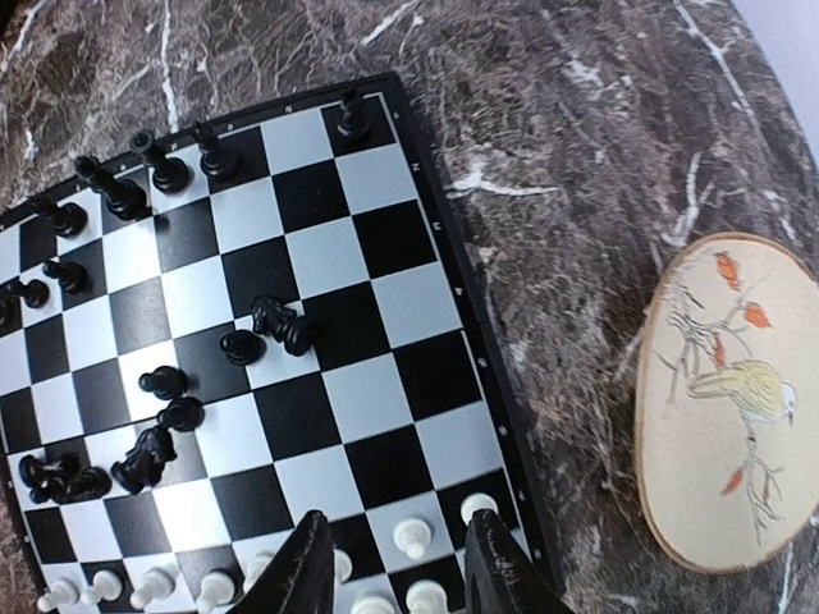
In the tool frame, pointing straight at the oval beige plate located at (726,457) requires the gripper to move down.
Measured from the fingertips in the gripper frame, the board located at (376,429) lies 0.009 m to the left, 0.037 m down and 0.079 m forward.
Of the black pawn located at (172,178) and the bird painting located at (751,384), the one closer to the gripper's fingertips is the black pawn.
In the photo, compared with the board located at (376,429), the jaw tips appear lower.
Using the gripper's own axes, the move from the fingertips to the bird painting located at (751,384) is 0.209 m to the right, 0.039 m down and 0.099 m forward.
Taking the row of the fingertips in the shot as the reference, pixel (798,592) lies below it.
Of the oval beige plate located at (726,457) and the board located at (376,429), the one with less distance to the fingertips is the board.
